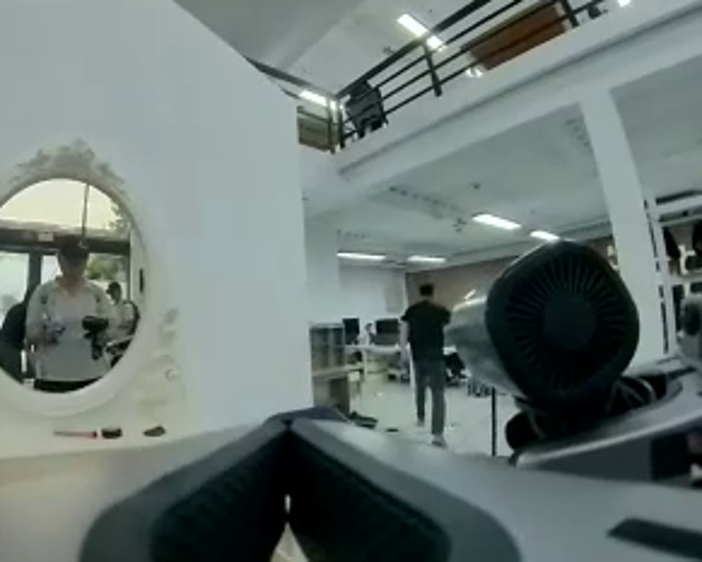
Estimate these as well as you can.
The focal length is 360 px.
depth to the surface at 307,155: 325 cm
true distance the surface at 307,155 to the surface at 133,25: 241 cm
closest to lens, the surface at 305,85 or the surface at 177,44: the surface at 177,44
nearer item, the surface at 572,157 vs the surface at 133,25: the surface at 133,25
